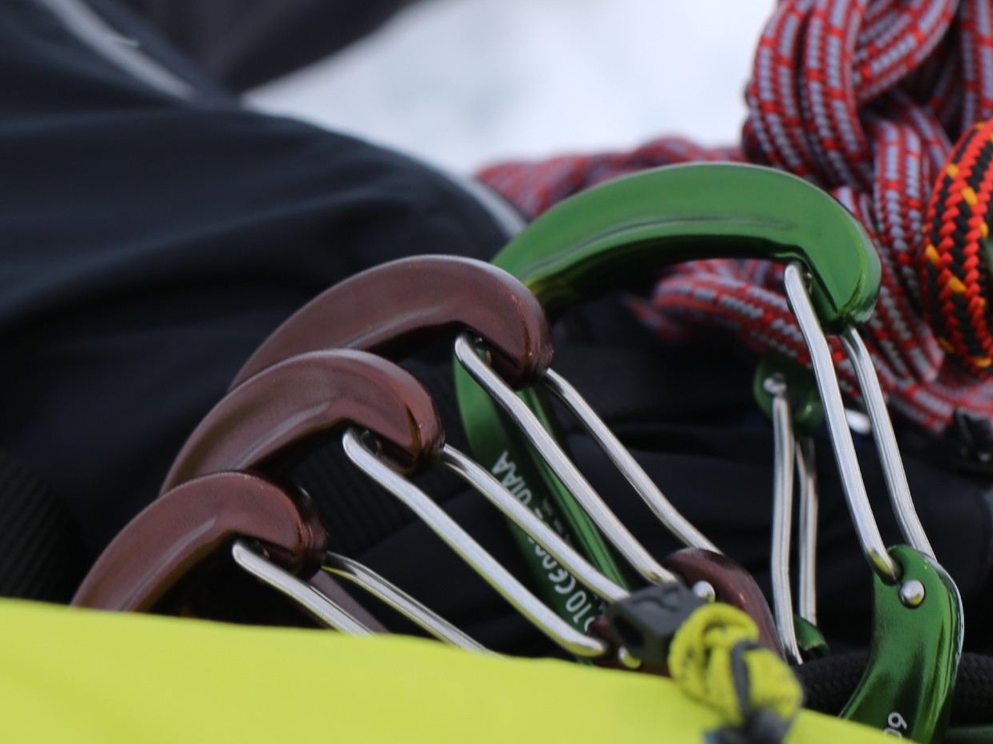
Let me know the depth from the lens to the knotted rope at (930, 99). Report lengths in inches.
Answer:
15.0
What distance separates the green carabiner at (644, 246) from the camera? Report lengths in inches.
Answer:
13.0
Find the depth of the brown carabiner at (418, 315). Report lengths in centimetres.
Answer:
32.1
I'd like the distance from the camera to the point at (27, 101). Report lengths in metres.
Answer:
0.444
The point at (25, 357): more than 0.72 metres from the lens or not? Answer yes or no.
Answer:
No
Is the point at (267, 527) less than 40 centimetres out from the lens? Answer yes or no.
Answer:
Yes
